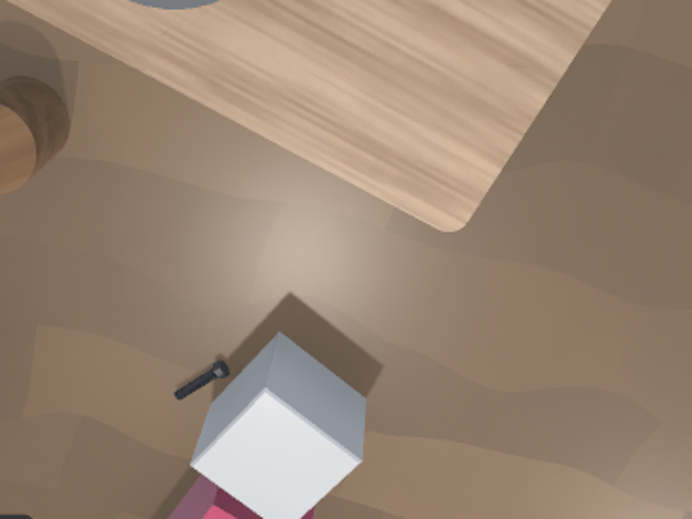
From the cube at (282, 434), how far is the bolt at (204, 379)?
roughly 6.2 centimetres
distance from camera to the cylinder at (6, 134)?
roughly 36.3 centimetres
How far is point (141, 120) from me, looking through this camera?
roughly 40.1 centimetres
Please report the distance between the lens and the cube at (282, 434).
roughly 39.5 centimetres
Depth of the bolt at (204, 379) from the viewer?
roughly 44.0 centimetres
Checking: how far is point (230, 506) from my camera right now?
roughly 41.0 centimetres
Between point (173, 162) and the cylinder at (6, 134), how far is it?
roughly 7.1 centimetres
